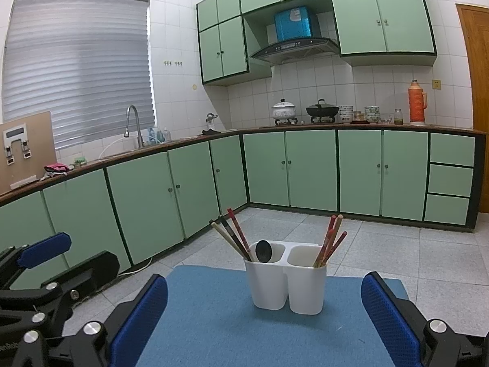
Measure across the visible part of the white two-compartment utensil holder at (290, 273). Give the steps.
Actual size ≈ 14.1 cm
Edge pixels: (247, 273), (325, 281)
Size in the image = √((325 − 247)² + (281 − 273)²) = 78 px
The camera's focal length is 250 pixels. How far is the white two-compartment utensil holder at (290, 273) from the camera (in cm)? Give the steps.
Depth = focal length × actual size ÷ size in the image = 250 × 14.1 ÷ 78 = 45.2 cm
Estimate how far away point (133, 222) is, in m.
1.478
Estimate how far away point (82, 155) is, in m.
1.533
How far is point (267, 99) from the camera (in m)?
2.638
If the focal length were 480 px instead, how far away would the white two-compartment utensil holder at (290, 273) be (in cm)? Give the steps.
Depth = focal length × actual size ÷ size in the image = 480 × 14.1 ÷ 78 = 86.8 cm
